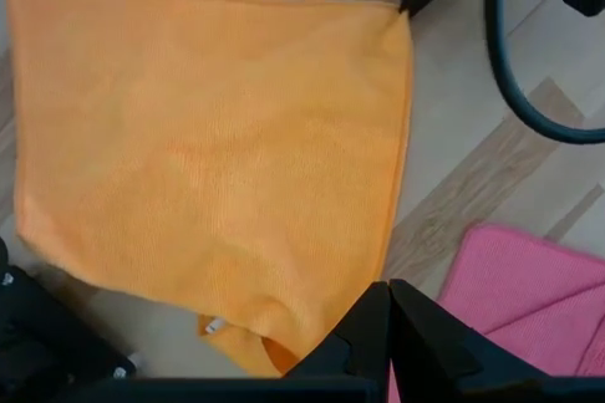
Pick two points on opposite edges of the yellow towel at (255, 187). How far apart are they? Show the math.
True span ≈ 27.7 cm
Edges: (16, 187), (397, 187)
Apparent span = 397 - 16 = 381 px
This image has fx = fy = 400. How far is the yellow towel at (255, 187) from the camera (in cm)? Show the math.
Depth = focal length · true span / apparent span = 400 · 27.7 / 381 = 29.1 cm
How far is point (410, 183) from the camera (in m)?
0.314
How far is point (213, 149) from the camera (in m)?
0.297
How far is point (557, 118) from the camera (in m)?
0.310
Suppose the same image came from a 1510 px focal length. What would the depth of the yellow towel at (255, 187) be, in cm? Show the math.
Depth = focal length · true span / apparent span = 1510 · 27.7 / 381 = 109.8 cm
